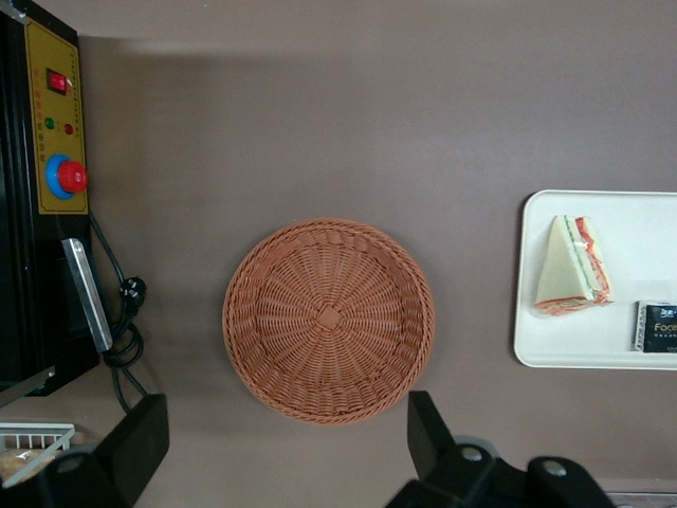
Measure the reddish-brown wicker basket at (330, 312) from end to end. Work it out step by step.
Actual span ~ 29.3 cm
Opposite edges: (222, 321), (433, 321)
Span in pixels = 433 - 222 = 211 px
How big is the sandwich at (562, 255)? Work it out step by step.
Actual span ~ 13.5 cm
Opposite edges: (554, 220), (576, 310)
Span in pixels = sqrt((576 - 554)**2 + (310 - 220)**2) = 93 px
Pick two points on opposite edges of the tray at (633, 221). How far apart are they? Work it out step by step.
Actual span ~ 26.5 cm
Opposite edges: (595, 367), (598, 191)
Span in pixels = sqrt((598 - 595)**2 + (367 - 191)**2) = 176 px
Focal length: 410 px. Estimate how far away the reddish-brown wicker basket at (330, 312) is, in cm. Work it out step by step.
Depth = focal length * actual span / span in pixels = 410 * 29.3 / 211 = 56.9 cm
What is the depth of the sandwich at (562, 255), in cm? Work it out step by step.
Depth = focal length * actual span / span in pixels = 410 * 13.5 / 93 = 59.5 cm
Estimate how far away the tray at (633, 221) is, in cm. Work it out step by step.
Depth = focal length * actual span / span in pixels = 410 * 26.5 / 176 = 61.7 cm
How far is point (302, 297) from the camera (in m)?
0.611
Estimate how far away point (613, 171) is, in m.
0.592
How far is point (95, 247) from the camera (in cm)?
61.4
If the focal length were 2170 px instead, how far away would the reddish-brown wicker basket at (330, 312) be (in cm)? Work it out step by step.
Depth = focal length * actual span / span in pixels = 2170 * 29.3 / 211 = 301.3 cm
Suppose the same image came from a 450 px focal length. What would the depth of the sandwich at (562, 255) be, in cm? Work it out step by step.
Depth = focal length * actual span / span in pixels = 450 * 13.5 / 93 = 65.3 cm
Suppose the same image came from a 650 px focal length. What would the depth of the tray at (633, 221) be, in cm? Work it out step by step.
Depth = focal length * actual span / span in pixels = 650 * 26.5 / 176 = 97.9 cm
